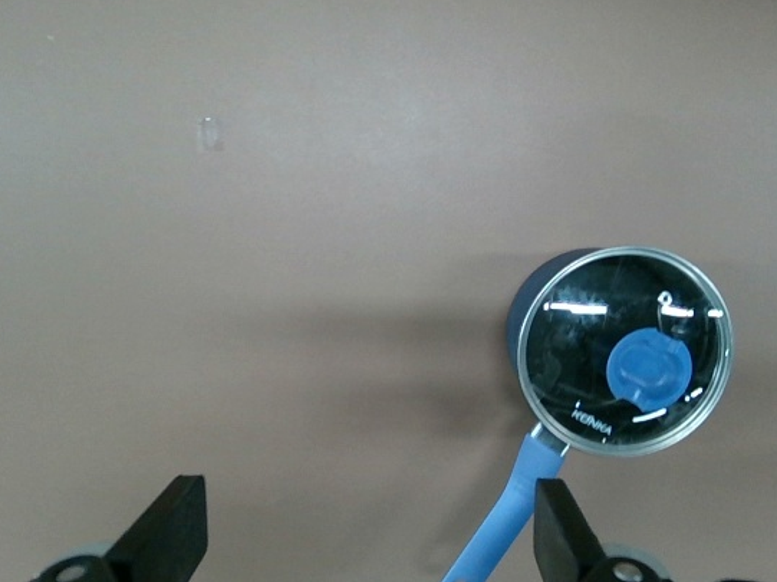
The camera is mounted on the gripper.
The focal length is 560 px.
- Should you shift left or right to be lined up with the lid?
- Right.
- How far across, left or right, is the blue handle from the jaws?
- 117mm right.
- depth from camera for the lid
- 441mm.
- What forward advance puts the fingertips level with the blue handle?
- 282mm.
